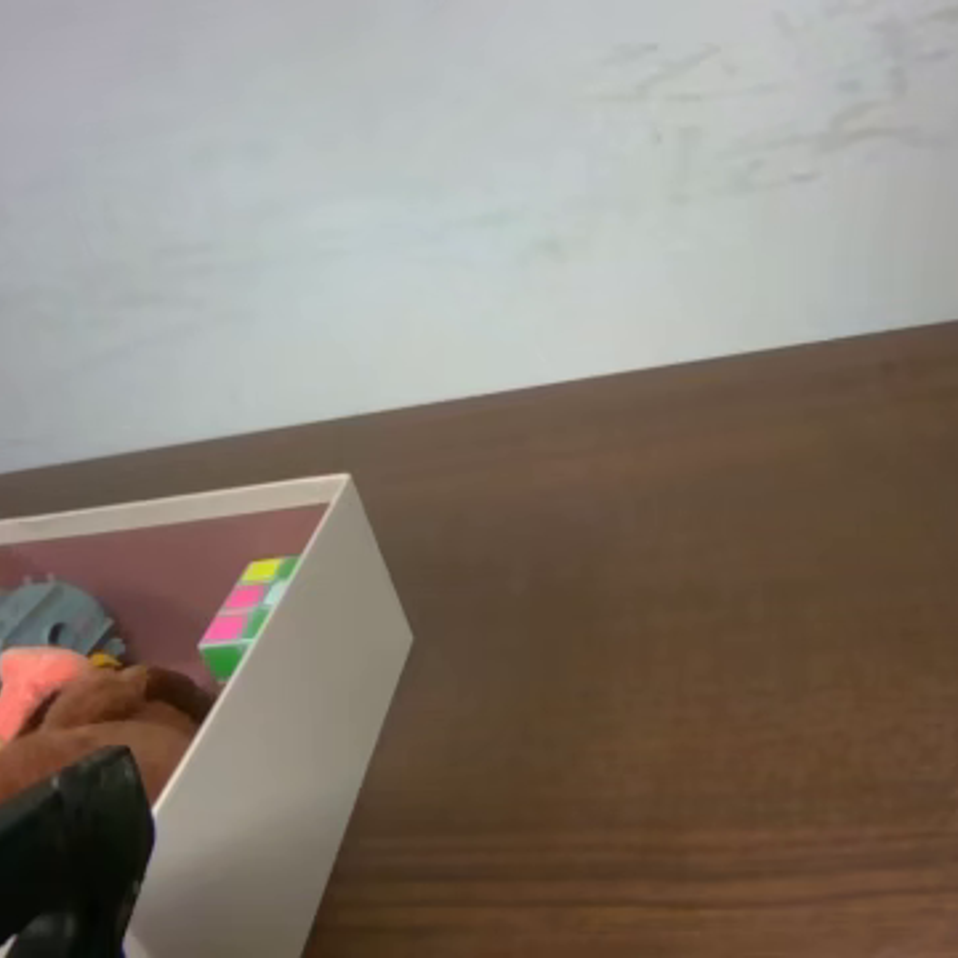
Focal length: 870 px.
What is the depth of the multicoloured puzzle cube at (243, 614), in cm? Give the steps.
Physical size ~ 5.6 cm
Edges: (211, 668), (279, 557)
Size in the image = sqrt((279 - 211)**2 + (668 - 557)**2) = 130 px
Depth = focal length * physical size / size in the image = 870 * 5.6 / 130 = 37.5 cm
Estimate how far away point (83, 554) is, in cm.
38.7
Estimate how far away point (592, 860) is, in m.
0.28
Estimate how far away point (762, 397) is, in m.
0.55
